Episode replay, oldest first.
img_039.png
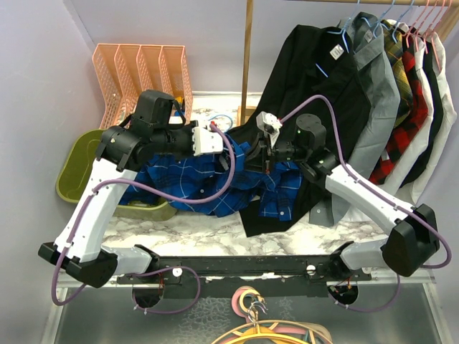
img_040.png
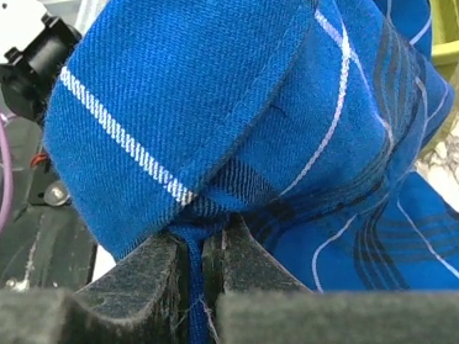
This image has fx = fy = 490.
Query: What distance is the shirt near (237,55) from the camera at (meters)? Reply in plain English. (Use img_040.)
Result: It's about 0.105 m away.
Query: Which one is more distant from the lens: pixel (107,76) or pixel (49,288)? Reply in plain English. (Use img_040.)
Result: The more distant is pixel (49,288).
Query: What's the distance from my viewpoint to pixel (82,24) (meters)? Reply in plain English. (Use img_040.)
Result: Depth: 0.669 m.
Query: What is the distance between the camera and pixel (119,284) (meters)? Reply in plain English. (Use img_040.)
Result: Around 0.082 m.
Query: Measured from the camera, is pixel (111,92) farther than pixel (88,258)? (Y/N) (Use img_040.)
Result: N
